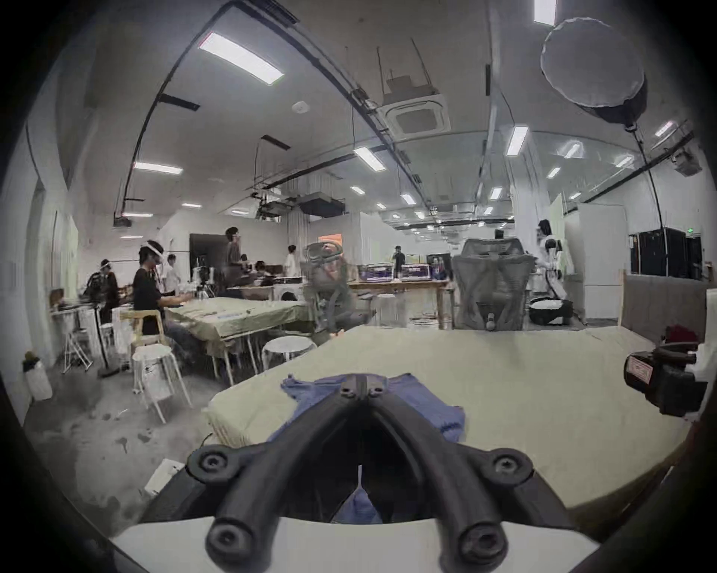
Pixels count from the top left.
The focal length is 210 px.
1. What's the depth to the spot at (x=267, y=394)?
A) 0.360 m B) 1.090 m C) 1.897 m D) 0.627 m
D
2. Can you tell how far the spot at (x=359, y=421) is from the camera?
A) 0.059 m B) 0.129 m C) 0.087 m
C
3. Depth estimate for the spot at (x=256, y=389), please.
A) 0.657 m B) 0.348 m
A
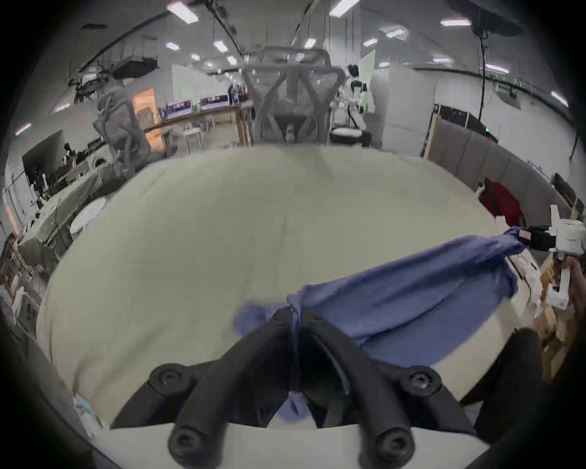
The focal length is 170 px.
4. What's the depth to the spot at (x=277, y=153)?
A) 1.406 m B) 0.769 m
B
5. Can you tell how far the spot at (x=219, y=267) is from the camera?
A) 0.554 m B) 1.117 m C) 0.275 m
C
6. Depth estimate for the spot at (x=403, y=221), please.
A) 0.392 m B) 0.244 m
A
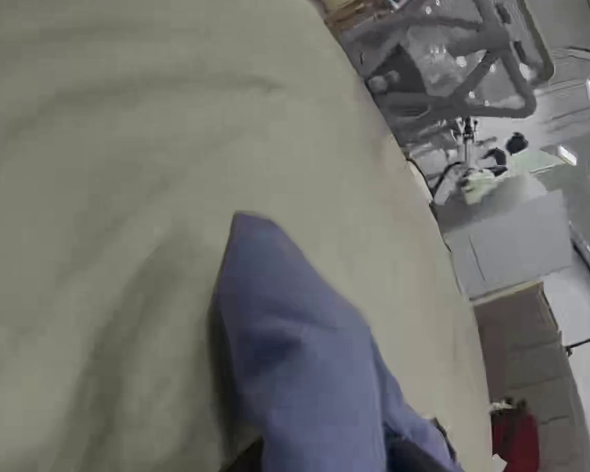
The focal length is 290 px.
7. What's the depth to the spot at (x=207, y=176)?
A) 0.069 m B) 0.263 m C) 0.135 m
C
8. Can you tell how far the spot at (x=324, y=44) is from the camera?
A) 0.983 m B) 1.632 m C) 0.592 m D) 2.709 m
C
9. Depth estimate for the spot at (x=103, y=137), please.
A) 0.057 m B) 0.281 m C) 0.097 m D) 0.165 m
C
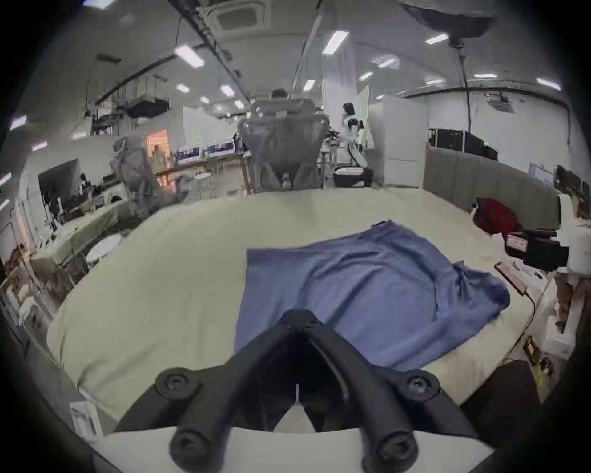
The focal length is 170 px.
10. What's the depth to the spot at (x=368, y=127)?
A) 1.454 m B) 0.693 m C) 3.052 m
C
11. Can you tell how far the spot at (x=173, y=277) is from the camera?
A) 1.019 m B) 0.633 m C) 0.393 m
C
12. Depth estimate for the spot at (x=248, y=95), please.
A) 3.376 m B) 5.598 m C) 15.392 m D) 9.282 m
B
